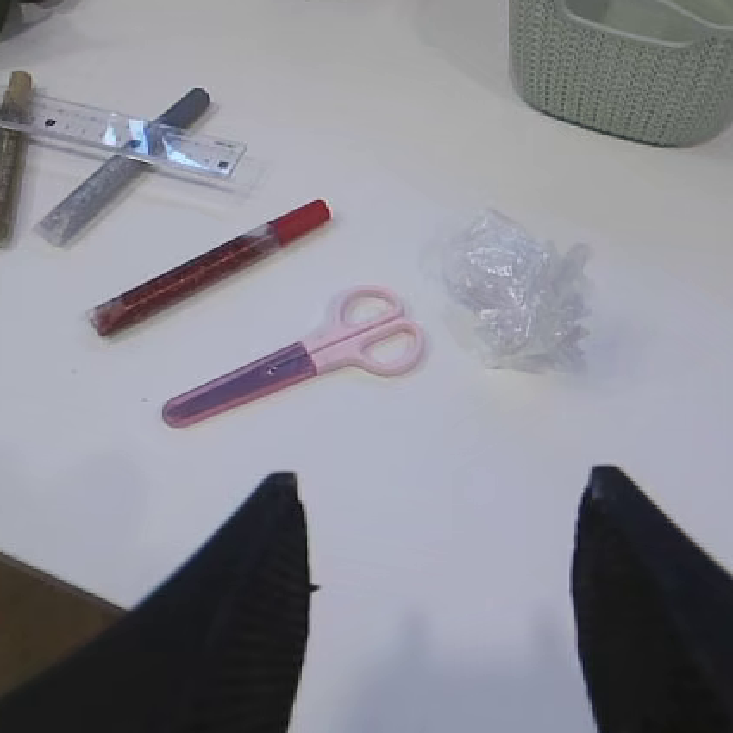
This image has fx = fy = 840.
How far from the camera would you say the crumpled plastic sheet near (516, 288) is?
39.9 cm
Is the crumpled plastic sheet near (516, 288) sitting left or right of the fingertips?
right
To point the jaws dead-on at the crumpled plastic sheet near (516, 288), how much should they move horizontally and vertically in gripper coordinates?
right 4.2 cm; down 8.0 cm
